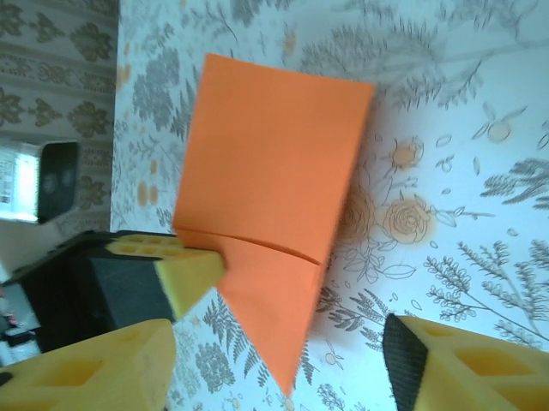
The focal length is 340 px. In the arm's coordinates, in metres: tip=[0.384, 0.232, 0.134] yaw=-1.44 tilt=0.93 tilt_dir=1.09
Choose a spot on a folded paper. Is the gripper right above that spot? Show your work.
Folded paper: at (274, 154)
Where the gripper would land: (452, 274)
Gap right in the picture ≈ -0.068 m
Gap up in the picture ≈ 0.067 m
Picture right, in the arm's axes = (cos(yaw), sin(yaw)) = (cos(-1.44), sin(-1.44)) = (0.130, -0.991)
Picture up, in the arm's axes = (-sin(yaw), cos(yaw)) = (0.991, 0.130)
Move = gap right × picture right + gap up × picture up = -0.068 × (0.130, -0.991) + 0.067 × (0.991, 0.130) = (0.058, 0.076) m
New position = tip + move = (0.384, 0.232) + (0.058, 0.076) = (0.442, 0.308) m
Length of the move = √(0.058² + 0.076²) = 0.096 m
Lined up (within 0.02 m)? 0.096 ≥ 0.02, so no
